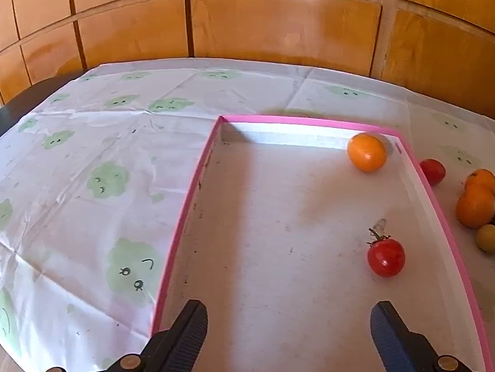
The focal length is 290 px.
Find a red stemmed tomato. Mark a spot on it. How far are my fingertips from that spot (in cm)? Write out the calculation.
Where the fingertips would meet: pixel (287, 301), depth: about 13.1 cm
Red stemmed tomato: pixel (386, 258), depth: about 17.9 cm
Ahead = object depth - fingertip depth = 17.9 - 13.1 = 4.8 cm
Right of the fingertips: about 6.5 cm
Down from the fingertips: about -1.4 cm
Straight-line distance = sqrt(ahead^2 + right^2 + down^2) = sqrt(4.8^2 + 6.5^2 + (-1.4)^2) = 8.2 cm
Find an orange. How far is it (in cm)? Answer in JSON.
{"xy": [366, 153], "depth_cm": 24.7}
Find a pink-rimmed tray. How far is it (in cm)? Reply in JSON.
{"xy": [454, 247], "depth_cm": 18.1}
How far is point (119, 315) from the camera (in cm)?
15.9
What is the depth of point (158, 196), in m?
0.229
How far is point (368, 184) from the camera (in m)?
0.252
